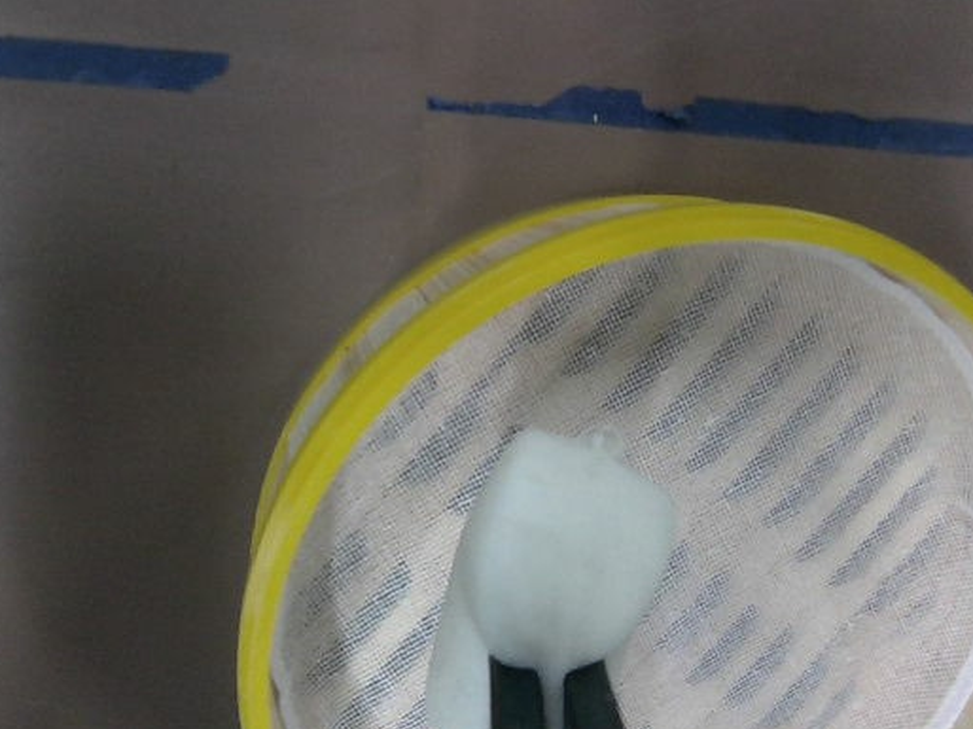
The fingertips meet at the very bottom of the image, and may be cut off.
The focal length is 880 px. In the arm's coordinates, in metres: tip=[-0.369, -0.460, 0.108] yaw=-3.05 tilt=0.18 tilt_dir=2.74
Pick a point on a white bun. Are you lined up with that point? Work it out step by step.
White bun: at (566, 544)
Going straight down, the gripper lands at: (462, 518)
Offset right in the image ≈ 0.003 m
Offset up in the image ≈ 0.033 m (measured parallel to the ground, though from here the point appears below the landing spot)
Image right, in the arm's axes = (cos(yaw), sin(yaw)) = (cos(-3.05), sin(-3.05)) = (-0.996, -0.091)
Image up, in the arm's axes = (-sin(yaw), cos(yaw)) = (0.091, -0.996)
Move = offset right · image right + offset up · image up = 0.003 · (-0.996, -0.091) + 0.033 · (0.091, -0.996) = (0.000, -0.033) m
New position = tip + move = (-0.369, -0.460) + (0.000, -0.033) = (-0.369, -0.493) m
Distance to move = √(0.000² + (-0.033)²) = 0.033 m
Lined up (within 0.02 m)? 0.033 ≥ 0.02, so no
